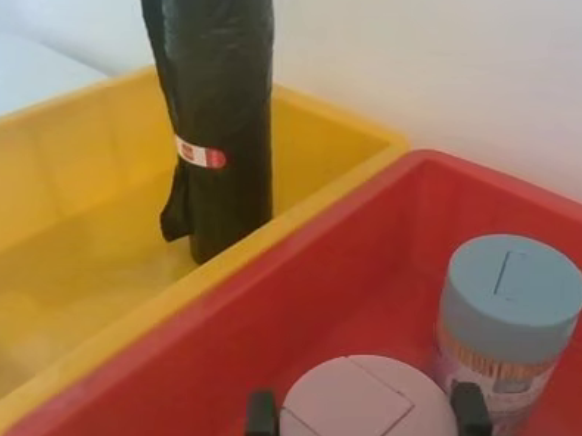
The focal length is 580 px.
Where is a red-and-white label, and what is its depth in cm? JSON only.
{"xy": [204, 158], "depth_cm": 26.7}
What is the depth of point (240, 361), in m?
0.233
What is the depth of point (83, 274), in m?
0.318
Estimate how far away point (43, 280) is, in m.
0.313
